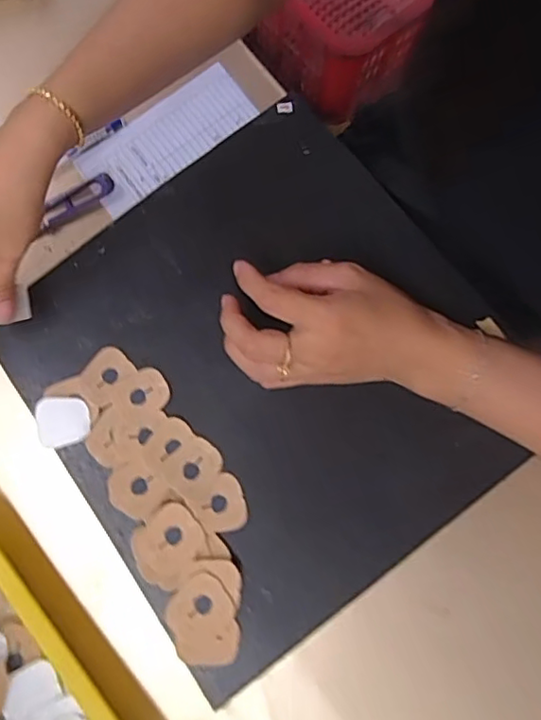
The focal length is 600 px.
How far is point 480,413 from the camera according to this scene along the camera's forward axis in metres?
0.401

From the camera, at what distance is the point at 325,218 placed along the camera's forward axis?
44.1 centimetres

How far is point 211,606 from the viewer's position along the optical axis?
40.4 centimetres

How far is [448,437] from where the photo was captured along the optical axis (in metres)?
0.432

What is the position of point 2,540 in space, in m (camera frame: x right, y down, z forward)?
(-0.190, 0.124, 0.422)

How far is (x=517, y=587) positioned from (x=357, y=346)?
0.203m

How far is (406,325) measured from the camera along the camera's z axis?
0.376 m

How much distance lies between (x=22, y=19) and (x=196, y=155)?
0.684ft

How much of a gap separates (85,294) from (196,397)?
11.2cm

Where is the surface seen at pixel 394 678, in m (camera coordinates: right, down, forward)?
(0.074, 0.197, 0.433)

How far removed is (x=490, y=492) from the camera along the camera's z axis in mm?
431

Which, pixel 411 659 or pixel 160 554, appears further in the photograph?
pixel 411 659

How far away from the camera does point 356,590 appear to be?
420 mm

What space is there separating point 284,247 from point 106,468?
0.657ft

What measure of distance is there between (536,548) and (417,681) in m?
0.115

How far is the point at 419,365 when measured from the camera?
386mm

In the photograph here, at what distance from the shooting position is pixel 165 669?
427 millimetres

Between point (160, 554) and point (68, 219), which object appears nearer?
point (160, 554)

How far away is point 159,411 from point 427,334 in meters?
0.182

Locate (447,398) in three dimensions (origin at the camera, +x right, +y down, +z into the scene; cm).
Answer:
(10.8, 2.0, 40.1)
